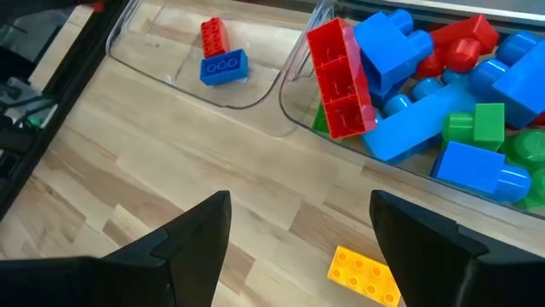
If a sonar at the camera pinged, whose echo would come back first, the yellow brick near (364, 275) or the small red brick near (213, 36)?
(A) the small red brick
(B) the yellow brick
B
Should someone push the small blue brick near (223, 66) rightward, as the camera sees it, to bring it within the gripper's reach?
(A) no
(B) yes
B
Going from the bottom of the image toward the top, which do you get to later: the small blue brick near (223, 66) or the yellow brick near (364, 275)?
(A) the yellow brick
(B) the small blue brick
B
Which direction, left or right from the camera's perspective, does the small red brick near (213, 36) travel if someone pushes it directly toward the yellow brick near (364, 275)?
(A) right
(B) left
A
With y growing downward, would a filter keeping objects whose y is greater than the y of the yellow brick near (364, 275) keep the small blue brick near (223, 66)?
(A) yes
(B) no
B
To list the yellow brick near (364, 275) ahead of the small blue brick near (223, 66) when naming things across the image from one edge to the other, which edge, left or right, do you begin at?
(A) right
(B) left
A
